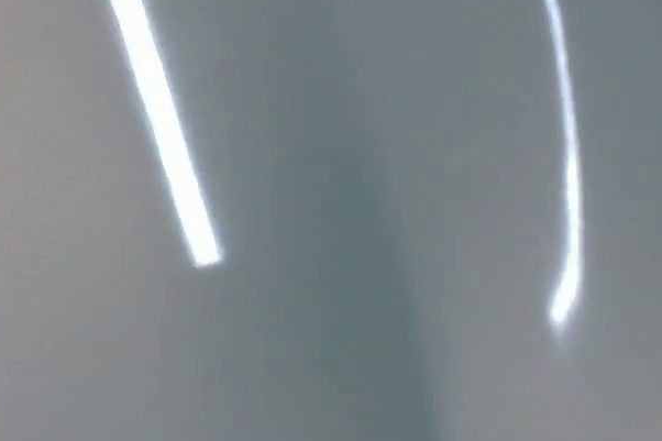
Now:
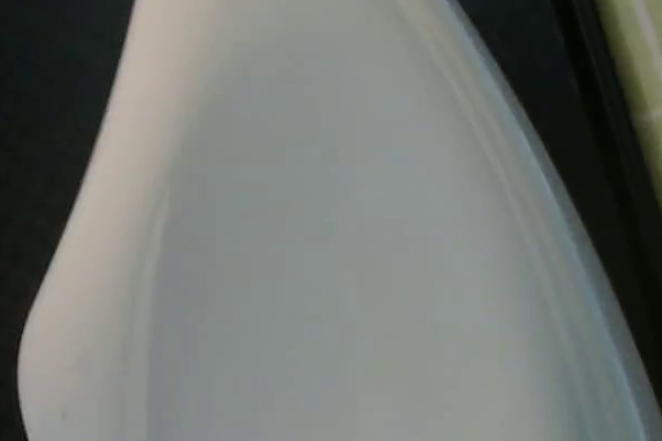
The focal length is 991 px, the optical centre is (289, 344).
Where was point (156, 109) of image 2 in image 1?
out of view
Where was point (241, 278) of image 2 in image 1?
out of view
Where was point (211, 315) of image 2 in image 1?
out of view
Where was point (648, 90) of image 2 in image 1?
out of view
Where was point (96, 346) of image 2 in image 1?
out of view
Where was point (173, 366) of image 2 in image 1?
out of view
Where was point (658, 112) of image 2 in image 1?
out of view
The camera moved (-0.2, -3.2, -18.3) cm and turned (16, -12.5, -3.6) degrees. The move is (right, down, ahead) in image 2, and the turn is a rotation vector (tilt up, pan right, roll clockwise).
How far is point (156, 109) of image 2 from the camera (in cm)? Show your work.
Same point in image 1: out of view, so can't triangulate
Estimated depth ≈ 27.9 cm
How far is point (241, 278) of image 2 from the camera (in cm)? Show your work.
Same point in image 1: out of view, so can't triangulate
Estimated depth ≈ 26.8 cm
